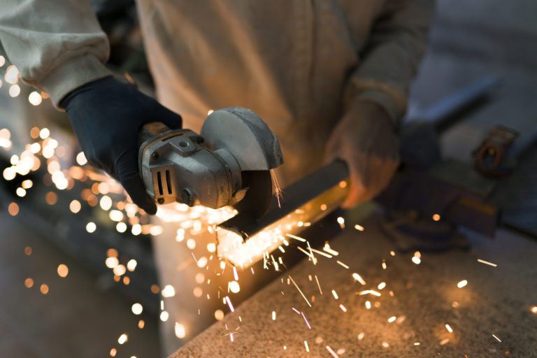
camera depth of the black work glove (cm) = 85.1
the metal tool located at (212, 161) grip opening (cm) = 10.8
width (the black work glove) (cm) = 11.5
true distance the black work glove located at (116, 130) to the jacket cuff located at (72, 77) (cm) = 10.9
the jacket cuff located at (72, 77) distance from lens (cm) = 90.1
